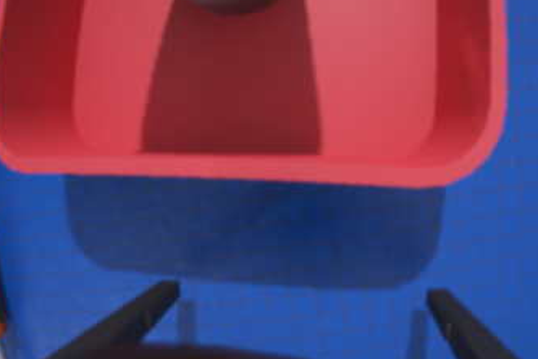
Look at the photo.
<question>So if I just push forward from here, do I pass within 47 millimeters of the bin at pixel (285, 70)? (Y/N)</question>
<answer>N</answer>
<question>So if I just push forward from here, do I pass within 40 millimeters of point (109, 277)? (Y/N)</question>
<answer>N</answer>
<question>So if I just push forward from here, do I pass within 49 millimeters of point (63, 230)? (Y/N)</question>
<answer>N</answer>
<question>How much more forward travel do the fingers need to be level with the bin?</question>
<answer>15 millimeters</answer>
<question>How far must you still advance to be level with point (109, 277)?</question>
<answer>15 millimeters</answer>
